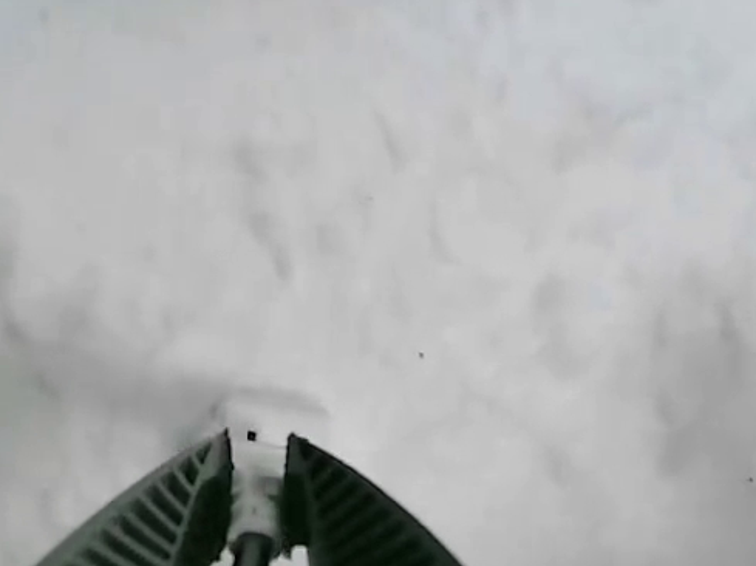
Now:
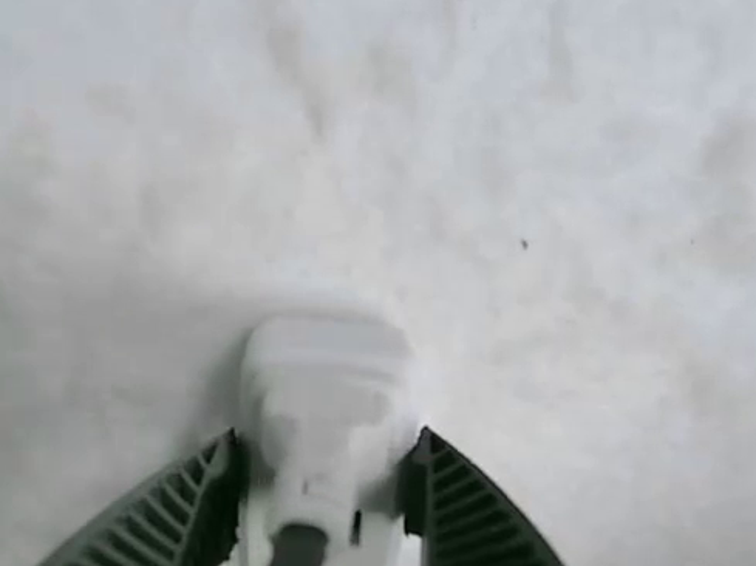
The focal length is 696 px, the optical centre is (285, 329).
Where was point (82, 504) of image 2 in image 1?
hidden
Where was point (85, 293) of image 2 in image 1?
[115, 381]
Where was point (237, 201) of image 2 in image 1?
[226, 320]
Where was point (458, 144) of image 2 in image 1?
[374, 287]
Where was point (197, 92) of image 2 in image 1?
[203, 249]
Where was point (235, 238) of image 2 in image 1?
[224, 346]
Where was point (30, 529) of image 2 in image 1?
out of view
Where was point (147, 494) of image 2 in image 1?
on the gripper
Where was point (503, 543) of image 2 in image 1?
on the gripper
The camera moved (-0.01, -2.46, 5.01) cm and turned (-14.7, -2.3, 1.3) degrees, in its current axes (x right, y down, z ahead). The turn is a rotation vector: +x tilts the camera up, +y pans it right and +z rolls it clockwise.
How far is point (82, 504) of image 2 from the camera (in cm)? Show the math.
Same point in image 1: hidden, so can't triangulate
Depth ≈ 13.8 cm
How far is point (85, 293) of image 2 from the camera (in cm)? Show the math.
Same point in image 1: (115, 381)
Lens distortion: small
Corrected for the turn = (115, 381) rotated by (14.7, 2.3, -1.3) degrees = (142, 205)
Disparity in y = 205 − 293 = -88 px
Pixels from centre = 205 − 329 = -124 px
Depth = (focal length × move down − pixels from centre × move ahead) / disparity = (696 × (-2.46) − (-124) × 5.01) / (-88) = (-1712.16 − (-621.24)) / (-88) = -1090.92 / (-88) = 12.4 cm
